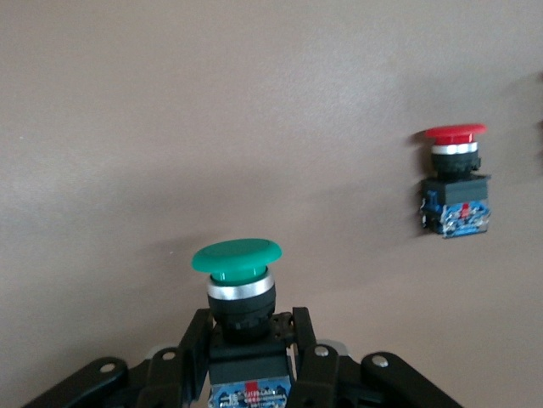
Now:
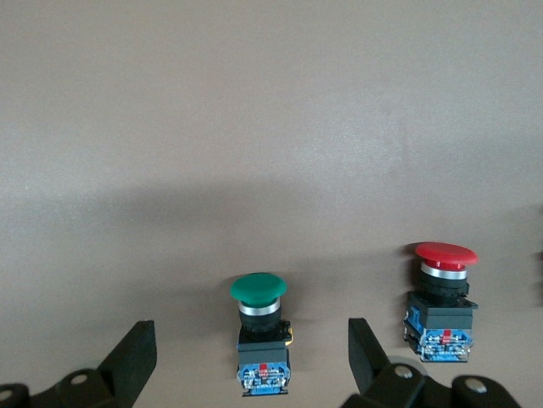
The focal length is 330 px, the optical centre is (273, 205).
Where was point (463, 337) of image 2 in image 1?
[481, 208]
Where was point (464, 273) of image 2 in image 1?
[475, 144]
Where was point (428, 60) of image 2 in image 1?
out of view
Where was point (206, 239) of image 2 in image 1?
[217, 160]
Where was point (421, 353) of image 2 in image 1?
[443, 232]
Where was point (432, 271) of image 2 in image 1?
[444, 149]
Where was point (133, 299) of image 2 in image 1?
[155, 234]
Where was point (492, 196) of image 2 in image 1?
[491, 71]
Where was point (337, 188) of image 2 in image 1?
[339, 86]
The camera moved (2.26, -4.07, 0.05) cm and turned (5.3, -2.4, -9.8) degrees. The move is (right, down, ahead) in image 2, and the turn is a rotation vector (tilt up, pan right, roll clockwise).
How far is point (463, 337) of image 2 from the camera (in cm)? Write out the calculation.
In image 1: (481, 208)
Lens distortion: small
Corrected for the turn = (481, 208) rotated by (-5.3, 2.4, 9.8) degrees = (497, 277)
Disparity in y = 277 - 337 = -60 px
Pixels from centre = 277 - 205 = 72 px
Depth = (focal length * move down - pixels from centre * move ahead) / disparity = (330 * (-4.07) - 72 * 0.05) / (-60) = (-1343.1 - 3.6) / (-60) = -1346.7 / (-60) = 22.4 cm
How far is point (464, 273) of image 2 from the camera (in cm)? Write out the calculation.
In image 1: (475, 144)
Lens distortion: small
Corrected for the turn = (475, 144) rotated by (-5.3, 2.4, 9.8) degrees = (498, 211)
Disparity in y = 211 - 273 = -62 px
Pixels from centre = 211 - 205 = 6 px
Depth = (focal length * move down - pixels from centre * move ahead) / disparity = (330 * (-4.07) - 6 * 0.05) / (-62) = (-1343.1 - 0.3) / (-62) = -1343.4 / (-62) = 21.7 cm
